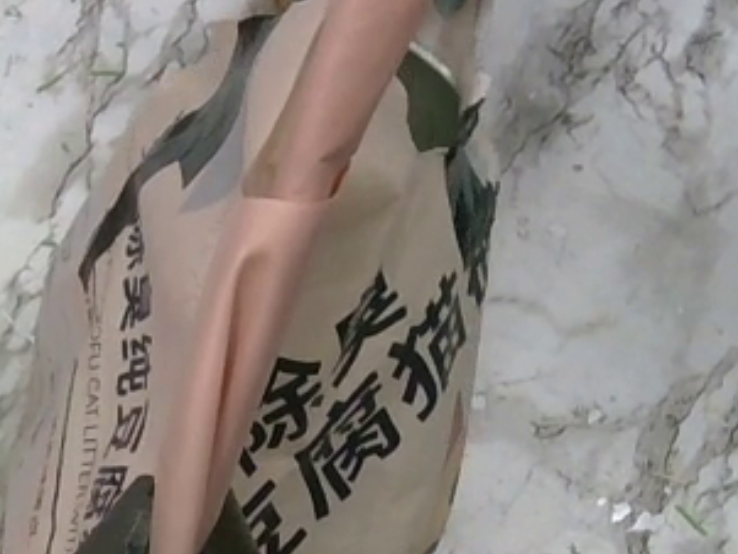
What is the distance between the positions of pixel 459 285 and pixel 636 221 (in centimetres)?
23.1

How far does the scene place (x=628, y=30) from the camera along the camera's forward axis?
0.461m

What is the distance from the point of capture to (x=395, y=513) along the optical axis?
21.8 cm

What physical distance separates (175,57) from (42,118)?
6.4 centimetres

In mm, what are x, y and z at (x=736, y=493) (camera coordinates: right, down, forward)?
(140, 85, 387)

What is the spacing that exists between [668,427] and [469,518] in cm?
8.8

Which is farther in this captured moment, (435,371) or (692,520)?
(692,520)

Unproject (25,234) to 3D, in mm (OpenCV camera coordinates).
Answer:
(-143, -18, 388)

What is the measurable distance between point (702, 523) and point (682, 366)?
0.205 feet

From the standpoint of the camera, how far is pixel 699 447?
392mm

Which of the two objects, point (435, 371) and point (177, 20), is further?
point (177, 20)

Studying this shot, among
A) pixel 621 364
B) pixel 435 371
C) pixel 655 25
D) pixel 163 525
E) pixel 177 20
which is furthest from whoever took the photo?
pixel 655 25

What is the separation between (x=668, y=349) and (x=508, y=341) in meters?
0.064

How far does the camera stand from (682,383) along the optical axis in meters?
0.402

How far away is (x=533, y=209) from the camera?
1.384 feet

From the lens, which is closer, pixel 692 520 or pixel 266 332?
pixel 266 332

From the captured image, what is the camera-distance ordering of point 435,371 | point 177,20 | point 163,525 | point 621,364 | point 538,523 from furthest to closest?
1. point 177,20
2. point 621,364
3. point 538,523
4. point 435,371
5. point 163,525

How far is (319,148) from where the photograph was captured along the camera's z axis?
11.8 cm

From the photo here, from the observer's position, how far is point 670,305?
41.3 cm

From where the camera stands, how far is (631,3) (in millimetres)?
466

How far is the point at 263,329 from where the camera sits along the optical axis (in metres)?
0.118

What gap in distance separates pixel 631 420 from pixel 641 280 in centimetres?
6.0

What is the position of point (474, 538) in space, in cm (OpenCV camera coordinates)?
(4.0, 9.9, 36.7)
